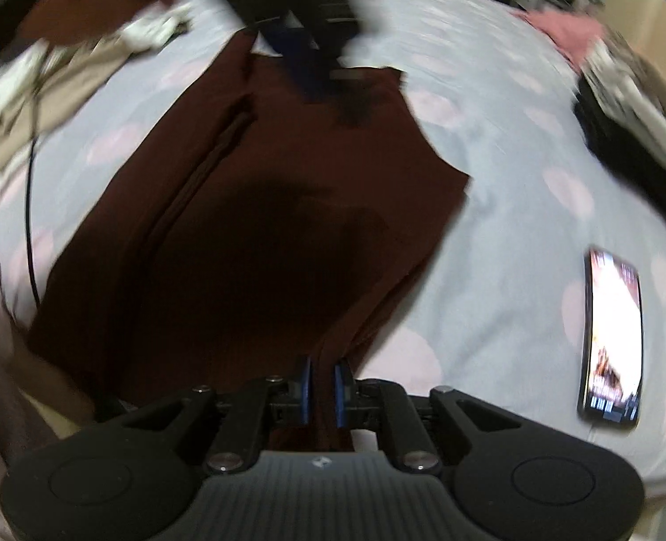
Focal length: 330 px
camera depth of the point at column 282, row 34 (cm):
13.0
the point at column 283, row 516 depth (cm):
4.2
straight-line distance the point at column 48, row 188 to the point at column 568, row 413 (cm):
54.3
the point at column 293, row 265 depth from viewpoint (cm):
22.6
